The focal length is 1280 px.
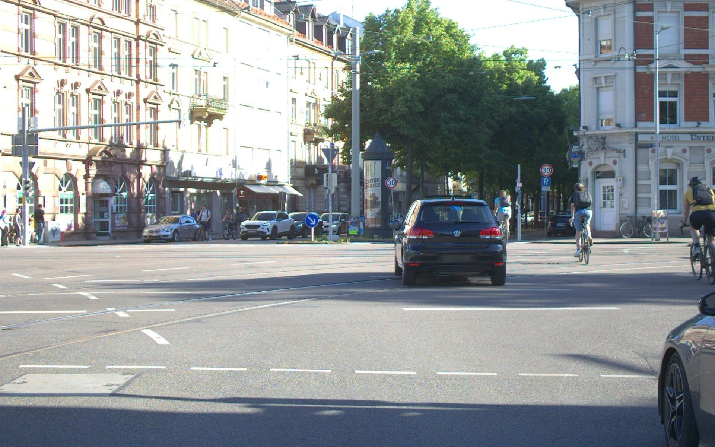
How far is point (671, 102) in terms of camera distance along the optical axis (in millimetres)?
63489

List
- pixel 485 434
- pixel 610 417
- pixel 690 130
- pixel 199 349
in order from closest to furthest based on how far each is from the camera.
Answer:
pixel 485 434
pixel 610 417
pixel 199 349
pixel 690 130

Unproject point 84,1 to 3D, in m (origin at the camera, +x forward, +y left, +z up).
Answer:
(66.12, 14.03, 11.19)

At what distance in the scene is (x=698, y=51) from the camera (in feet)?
189

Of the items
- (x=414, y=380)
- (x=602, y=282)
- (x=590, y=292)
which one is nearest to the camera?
(x=414, y=380)

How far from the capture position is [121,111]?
7028 cm

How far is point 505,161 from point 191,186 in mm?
19481

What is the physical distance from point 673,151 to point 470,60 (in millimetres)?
15783

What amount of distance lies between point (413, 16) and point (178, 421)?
200 feet

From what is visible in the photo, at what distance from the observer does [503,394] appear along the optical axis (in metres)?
9.88

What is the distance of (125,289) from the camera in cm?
2038

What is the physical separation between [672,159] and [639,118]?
92.7 inches

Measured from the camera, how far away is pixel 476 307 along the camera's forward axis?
17.4 m

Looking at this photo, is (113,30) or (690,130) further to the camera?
(113,30)

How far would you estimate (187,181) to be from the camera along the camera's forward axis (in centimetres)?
7792

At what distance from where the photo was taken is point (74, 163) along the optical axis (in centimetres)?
6543

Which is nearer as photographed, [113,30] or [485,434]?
[485,434]

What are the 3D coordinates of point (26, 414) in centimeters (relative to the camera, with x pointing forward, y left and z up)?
(855, 220, -130)

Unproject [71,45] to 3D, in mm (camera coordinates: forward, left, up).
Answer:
(65328, 14519, 8805)

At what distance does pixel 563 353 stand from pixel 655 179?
153 ft

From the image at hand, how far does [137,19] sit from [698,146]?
106 feet

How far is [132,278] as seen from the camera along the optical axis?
77.2 feet

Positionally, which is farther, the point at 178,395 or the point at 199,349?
the point at 199,349
